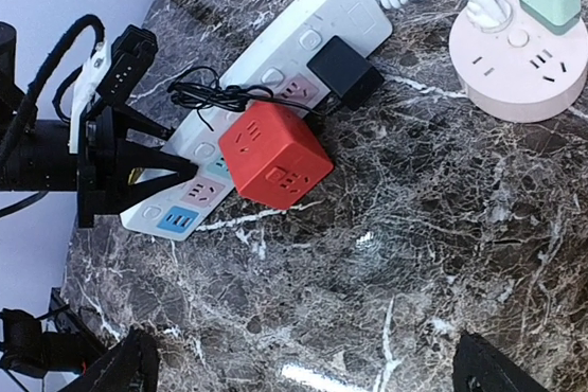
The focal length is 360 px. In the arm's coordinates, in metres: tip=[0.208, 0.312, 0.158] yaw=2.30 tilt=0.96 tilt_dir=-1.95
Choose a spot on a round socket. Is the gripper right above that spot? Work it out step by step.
Round socket: at (519, 57)
Where the gripper would land: (438, 327)
Gap right in the picture ≈ 0.084 m
Gap up in the picture ≈ 0.158 m
Picture right, in the arm's axes = (cos(yaw), sin(yaw)) = (cos(2.30), sin(2.30)) = (-0.666, 0.746)
Picture up, in the arm's axes = (-sin(yaw), cos(yaw)) = (-0.746, -0.666)
Move = gap right × picture right + gap up × picture up = 0.084 × (-0.666, 0.746) + 0.158 × (-0.746, -0.666) = (-0.174, -0.043) m
New position = tip + move = (0.208, 0.312) + (-0.174, -0.043) = (0.034, 0.269) m
Distance to move = √((-0.174)² + (-0.043)²) = 0.179 m
Lined up (within 0.02 m)? 0.179 ≥ 0.02, so no
